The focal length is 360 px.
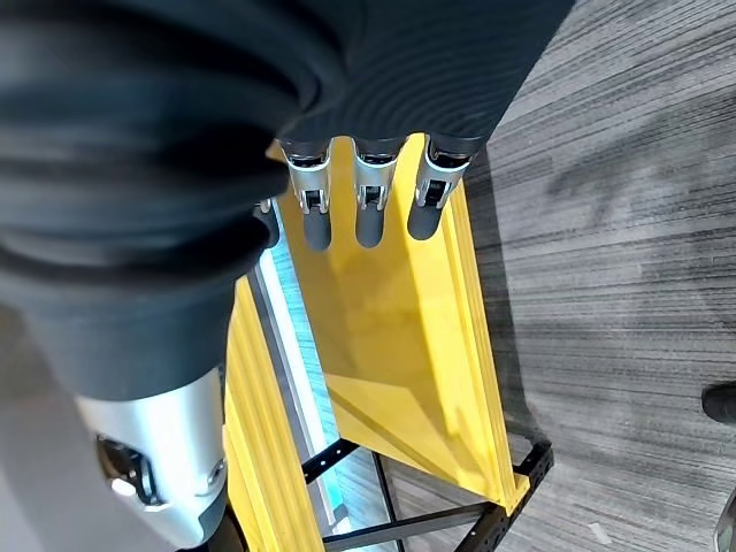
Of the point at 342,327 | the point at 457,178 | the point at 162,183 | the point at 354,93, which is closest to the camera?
the point at 162,183

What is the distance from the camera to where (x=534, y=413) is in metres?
0.682

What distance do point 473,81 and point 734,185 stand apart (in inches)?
22.25

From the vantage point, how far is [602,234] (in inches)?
20.99

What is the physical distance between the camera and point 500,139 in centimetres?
58.8

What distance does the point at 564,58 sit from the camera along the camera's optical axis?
1.638 feet

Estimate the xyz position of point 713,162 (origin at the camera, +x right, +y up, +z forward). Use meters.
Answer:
(0.437, 0.158, 0.433)

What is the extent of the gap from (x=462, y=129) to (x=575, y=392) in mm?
672

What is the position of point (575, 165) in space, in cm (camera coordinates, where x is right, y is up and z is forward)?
(32.6, 18.7, 52.8)

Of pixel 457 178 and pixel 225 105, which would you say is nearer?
pixel 225 105

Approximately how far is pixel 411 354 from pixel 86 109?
0.612 meters

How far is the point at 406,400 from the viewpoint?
66.5 cm

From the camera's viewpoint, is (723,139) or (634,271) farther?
(634,271)

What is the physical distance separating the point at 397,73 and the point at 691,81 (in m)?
0.572

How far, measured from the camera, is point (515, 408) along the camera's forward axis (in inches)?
27.81

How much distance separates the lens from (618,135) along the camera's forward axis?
48.7 cm

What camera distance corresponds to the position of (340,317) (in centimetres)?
74.4

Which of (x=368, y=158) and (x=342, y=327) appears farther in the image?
(x=342, y=327)

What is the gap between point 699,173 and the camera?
44.4 cm

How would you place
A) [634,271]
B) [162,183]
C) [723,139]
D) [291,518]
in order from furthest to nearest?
[634,271] → [723,139] → [291,518] → [162,183]

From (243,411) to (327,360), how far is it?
570mm

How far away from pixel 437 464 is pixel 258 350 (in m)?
0.505

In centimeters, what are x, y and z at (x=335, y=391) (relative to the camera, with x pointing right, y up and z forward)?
(-3.5, -22.7, 84.5)
